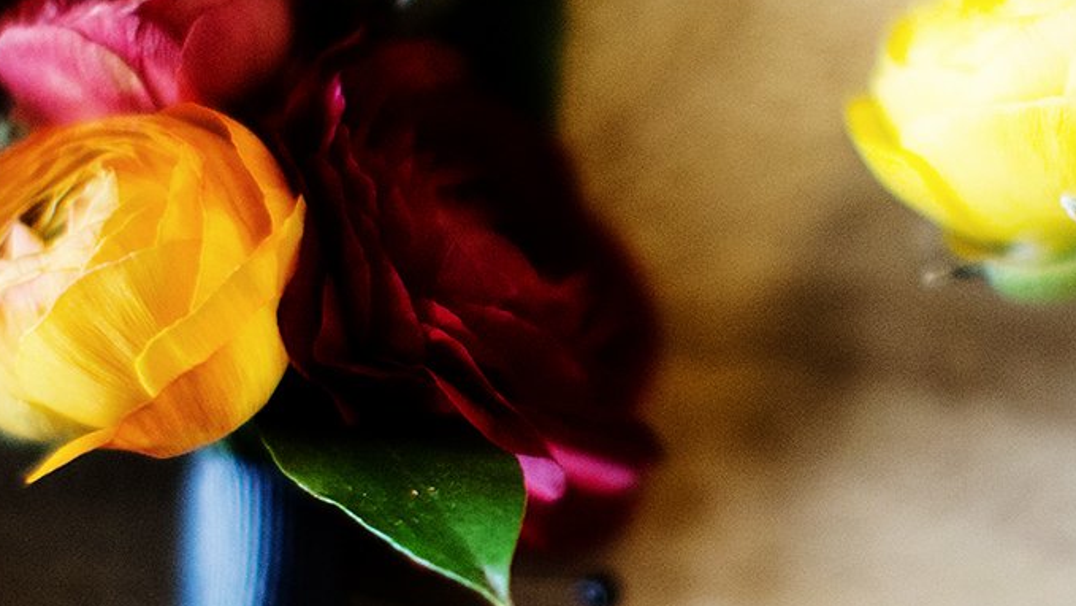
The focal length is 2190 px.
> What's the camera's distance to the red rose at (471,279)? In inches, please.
about 8.2 inches
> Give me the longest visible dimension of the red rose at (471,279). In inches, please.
about 2.1 inches
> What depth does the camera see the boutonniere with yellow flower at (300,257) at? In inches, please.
about 8.1 inches
